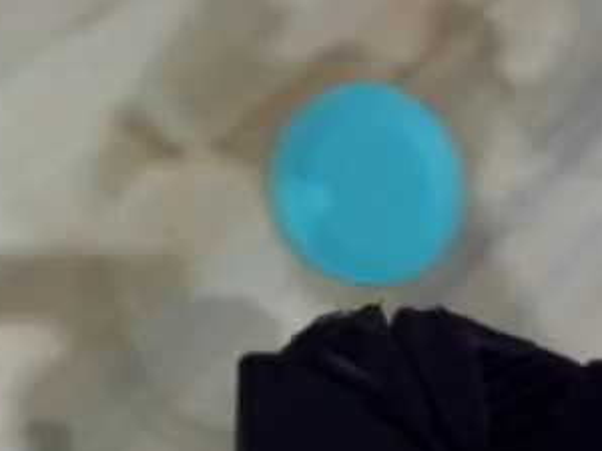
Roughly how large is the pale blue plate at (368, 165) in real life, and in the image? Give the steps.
Real size ≈ 11.4 cm
Edge pixels: (366, 83), (366, 283)
Size in pixels = 283 − 83 = 200 px
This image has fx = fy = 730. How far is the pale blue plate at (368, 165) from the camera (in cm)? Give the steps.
Depth = focal length × real size / size in pixels = 730 × 11.4 / 200 = 41.6 cm
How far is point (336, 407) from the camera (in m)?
0.154
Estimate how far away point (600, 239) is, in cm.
45.9
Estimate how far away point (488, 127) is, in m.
0.444
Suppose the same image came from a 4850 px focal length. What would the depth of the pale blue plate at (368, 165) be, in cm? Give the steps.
Depth = focal length × real size / size in pixels = 4850 × 11.4 / 200 = 276.4 cm
